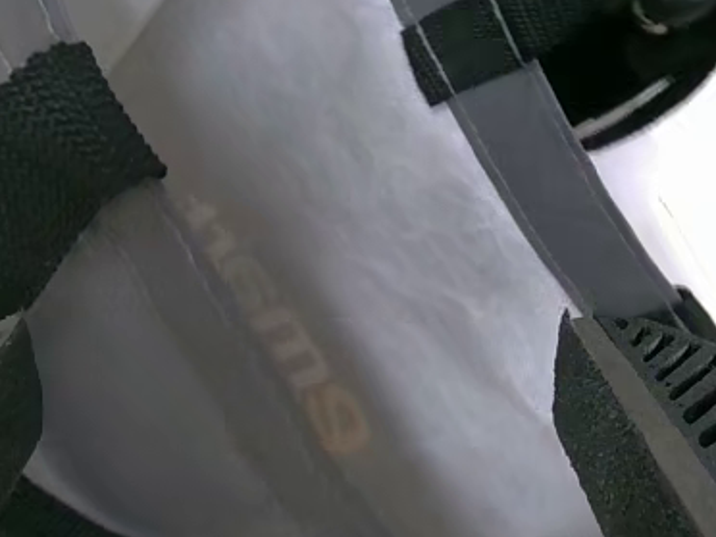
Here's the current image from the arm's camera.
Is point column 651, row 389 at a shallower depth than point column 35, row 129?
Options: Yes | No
Yes

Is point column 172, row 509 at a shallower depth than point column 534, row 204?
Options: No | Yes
Yes

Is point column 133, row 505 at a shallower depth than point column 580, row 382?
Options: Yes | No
No

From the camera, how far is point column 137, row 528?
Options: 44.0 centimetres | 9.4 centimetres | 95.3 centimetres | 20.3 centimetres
20.3 centimetres

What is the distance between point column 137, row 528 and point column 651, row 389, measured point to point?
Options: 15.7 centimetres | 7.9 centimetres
15.7 centimetres

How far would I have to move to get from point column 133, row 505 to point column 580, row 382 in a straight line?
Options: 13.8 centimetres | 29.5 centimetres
13.8 centimetres

